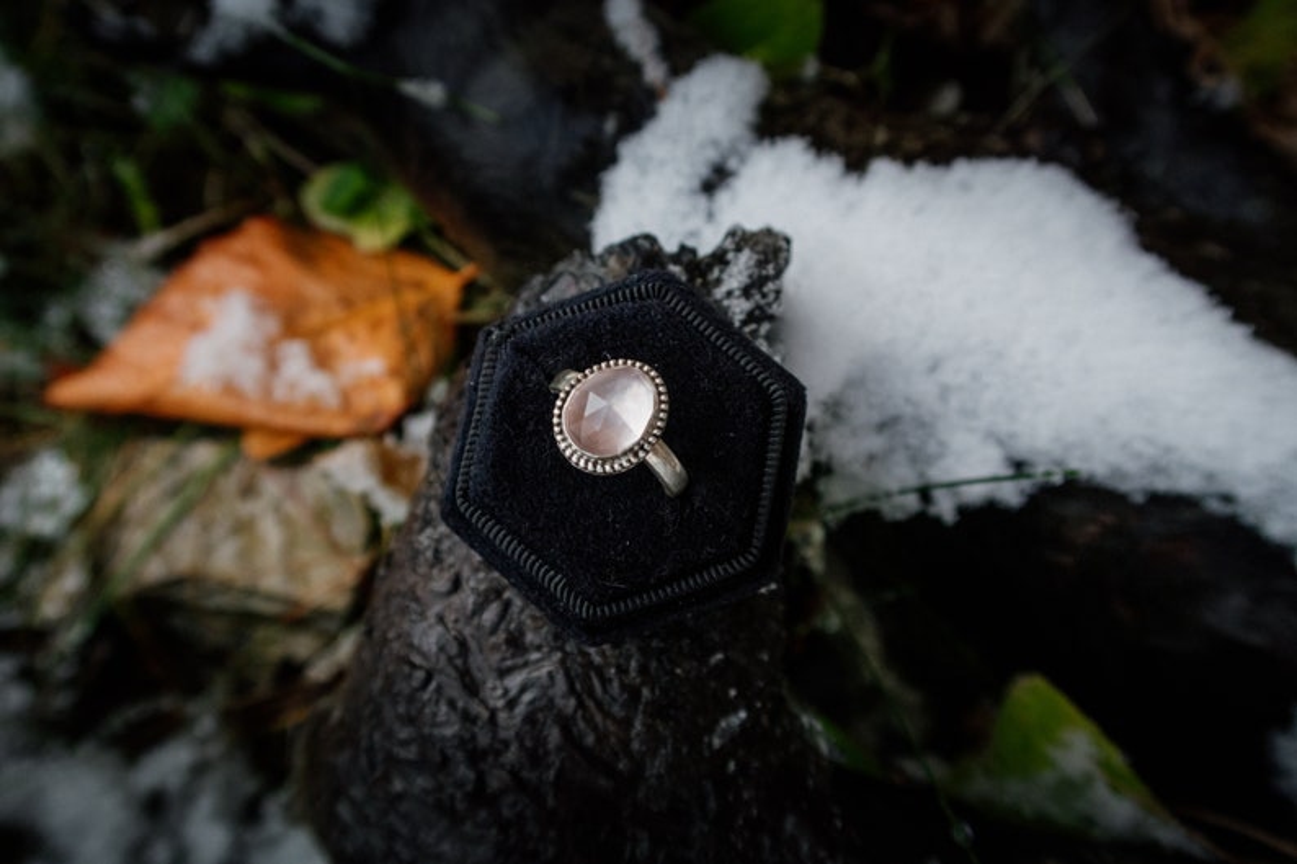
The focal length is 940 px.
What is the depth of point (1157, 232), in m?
0.176
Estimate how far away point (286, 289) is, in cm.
22.7
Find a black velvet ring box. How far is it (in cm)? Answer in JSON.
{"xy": [626, 513], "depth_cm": 13.8}
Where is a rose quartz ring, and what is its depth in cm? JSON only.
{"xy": [616, 420], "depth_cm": 12.7}
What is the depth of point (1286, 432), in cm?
15.4
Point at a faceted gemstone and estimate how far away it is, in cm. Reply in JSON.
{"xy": [610, 410], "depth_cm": 12.8}
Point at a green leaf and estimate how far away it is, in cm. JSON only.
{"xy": [1059, 773], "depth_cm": 16.4}
